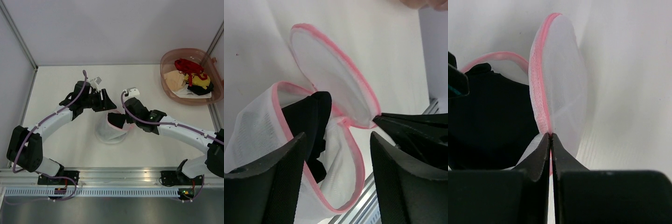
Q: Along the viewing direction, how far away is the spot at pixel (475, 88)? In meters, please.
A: 0.280
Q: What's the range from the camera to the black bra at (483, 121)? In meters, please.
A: 0.274
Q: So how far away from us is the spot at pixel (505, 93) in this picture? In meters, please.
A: 0.279
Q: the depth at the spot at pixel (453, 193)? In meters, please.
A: 0.031
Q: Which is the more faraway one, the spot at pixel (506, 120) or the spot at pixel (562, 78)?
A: spot at pixel (506, 120)
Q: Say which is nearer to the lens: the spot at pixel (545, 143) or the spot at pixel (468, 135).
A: spot at pixel (545, 143)
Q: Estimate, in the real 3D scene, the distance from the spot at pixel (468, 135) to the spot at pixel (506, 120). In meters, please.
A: 0.064
